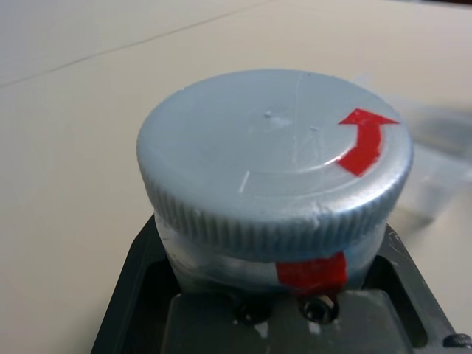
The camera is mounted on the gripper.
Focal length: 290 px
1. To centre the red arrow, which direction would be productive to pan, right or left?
Right
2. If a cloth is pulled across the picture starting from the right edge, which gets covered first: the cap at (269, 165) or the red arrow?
The red arrow
